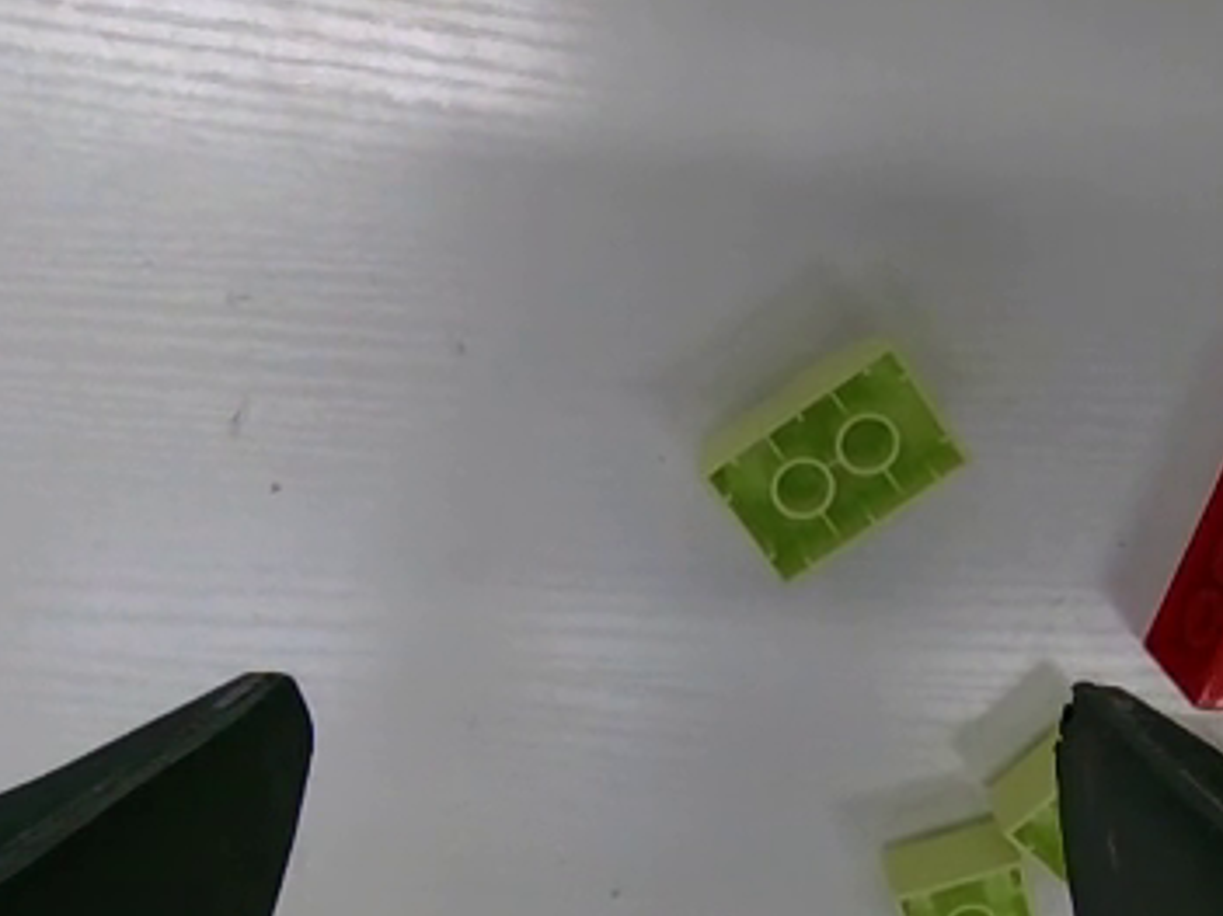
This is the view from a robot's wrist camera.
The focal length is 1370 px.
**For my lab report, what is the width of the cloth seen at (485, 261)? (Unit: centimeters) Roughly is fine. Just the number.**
not in view

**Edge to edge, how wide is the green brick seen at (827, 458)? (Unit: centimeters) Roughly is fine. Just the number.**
3

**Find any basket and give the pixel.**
no basket in this image

